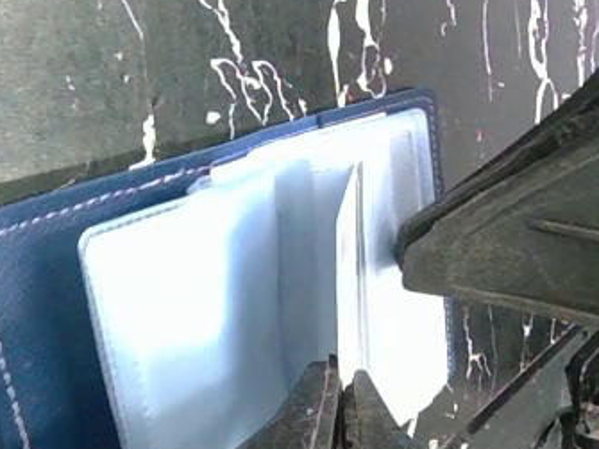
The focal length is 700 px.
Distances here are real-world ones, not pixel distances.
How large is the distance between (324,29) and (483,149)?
10.3 cm

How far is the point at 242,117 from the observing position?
0.17 metres

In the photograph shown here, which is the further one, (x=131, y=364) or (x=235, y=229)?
(x=235, y=229)

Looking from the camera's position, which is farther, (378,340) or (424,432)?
(424,432)

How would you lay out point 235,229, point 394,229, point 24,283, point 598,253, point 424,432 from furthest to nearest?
point 424,432, point 394,229, point 598,253, point 235,229, point 24,283

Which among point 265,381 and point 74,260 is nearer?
point 74,260

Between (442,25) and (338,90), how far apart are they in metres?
0.06

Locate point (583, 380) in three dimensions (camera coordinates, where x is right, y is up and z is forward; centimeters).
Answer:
(16.3, -8.9, 38.4)

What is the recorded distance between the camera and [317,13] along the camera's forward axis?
18.6 cm

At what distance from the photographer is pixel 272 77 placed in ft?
0.58

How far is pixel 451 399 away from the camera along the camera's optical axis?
0.882 ft

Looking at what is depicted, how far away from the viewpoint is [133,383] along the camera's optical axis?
13.1cm

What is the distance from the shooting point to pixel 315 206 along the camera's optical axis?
0.17 m

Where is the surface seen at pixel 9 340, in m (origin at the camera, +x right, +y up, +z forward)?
(-0.049, -0.020, 0.122)

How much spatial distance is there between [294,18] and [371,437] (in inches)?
4.51

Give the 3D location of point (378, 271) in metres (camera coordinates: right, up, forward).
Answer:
(0.022, -0.013, 0.194)

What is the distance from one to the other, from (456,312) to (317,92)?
0.12 meters

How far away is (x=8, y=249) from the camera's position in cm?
12.1

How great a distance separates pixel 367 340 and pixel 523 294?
0.142ft

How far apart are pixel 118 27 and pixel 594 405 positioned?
36.1 cm

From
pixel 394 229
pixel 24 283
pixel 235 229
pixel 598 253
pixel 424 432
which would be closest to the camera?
pixel 24 283

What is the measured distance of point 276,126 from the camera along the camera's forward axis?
0.580ft

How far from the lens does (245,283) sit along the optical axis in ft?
0.51
